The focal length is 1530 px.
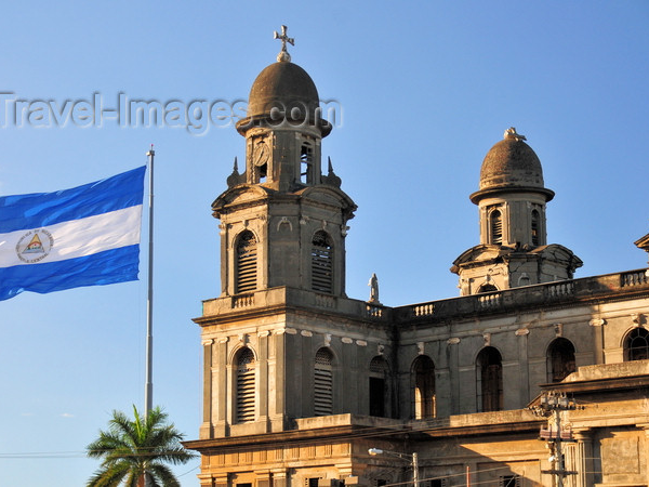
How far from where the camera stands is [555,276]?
79472 mm

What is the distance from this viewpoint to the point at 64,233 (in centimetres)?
5894

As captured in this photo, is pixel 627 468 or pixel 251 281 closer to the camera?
pixel 627 468

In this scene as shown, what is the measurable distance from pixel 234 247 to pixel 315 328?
5.63 metres

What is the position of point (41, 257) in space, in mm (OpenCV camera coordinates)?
(-10833, 518, 58367)

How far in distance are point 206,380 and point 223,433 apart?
108 inches

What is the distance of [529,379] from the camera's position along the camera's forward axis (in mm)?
67057

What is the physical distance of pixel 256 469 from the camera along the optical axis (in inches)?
2649

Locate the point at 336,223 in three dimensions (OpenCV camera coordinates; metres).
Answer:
(0.58, -0.93, 71.08)

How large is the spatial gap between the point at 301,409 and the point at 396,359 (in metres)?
6.82

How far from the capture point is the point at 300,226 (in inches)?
2731

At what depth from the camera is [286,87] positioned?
234 ft

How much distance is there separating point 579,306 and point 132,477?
20.4m

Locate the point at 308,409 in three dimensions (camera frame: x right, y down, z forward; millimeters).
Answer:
(-693, 7331, 67434)

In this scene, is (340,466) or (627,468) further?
(340,466)

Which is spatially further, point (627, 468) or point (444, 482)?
point (444, 482)

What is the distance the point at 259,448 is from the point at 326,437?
12.0ft

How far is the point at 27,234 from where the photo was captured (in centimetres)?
5886

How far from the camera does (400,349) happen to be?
72114 mm

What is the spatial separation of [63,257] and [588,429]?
20.8m

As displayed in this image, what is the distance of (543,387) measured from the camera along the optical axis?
57.5m
